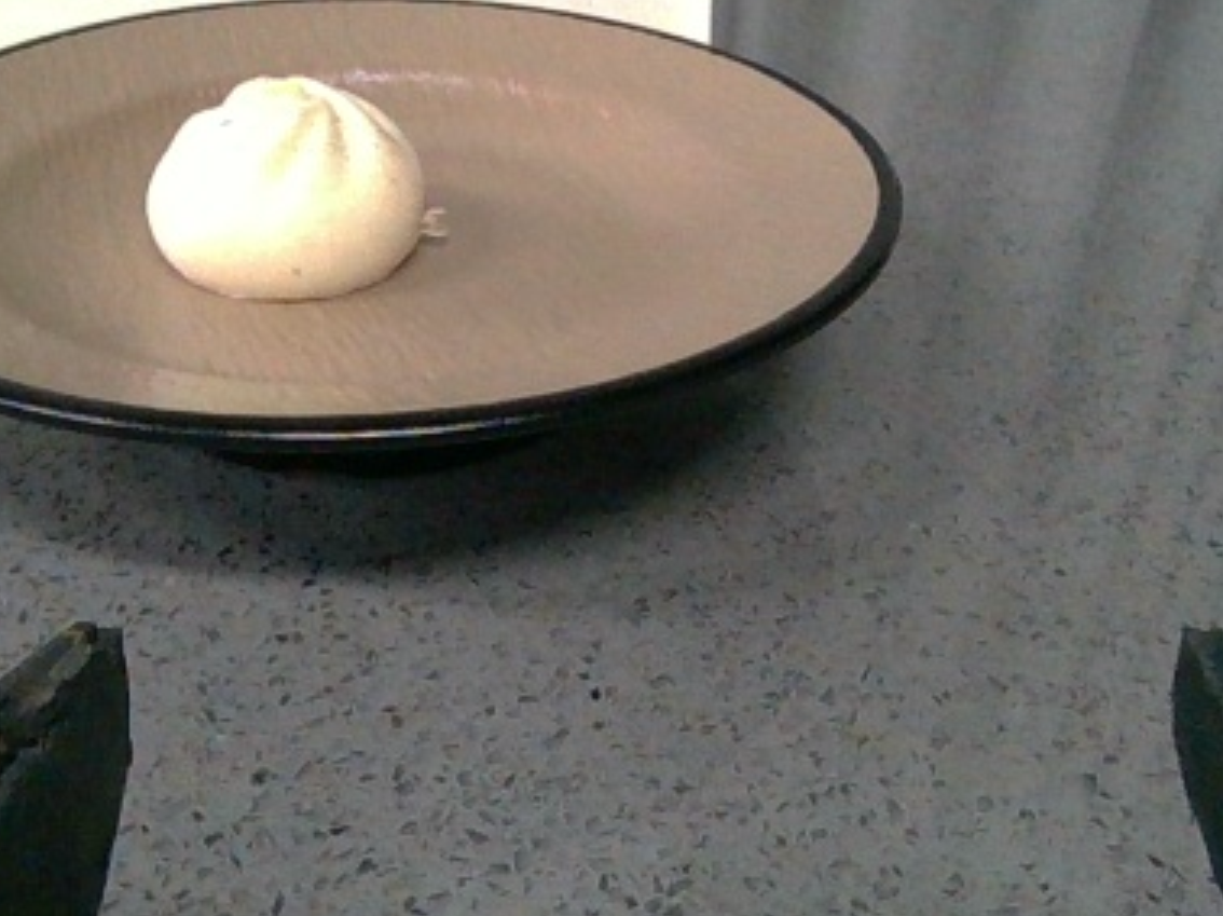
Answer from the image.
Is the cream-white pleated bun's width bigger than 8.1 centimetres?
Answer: no
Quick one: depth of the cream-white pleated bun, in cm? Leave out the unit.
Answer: 25.1
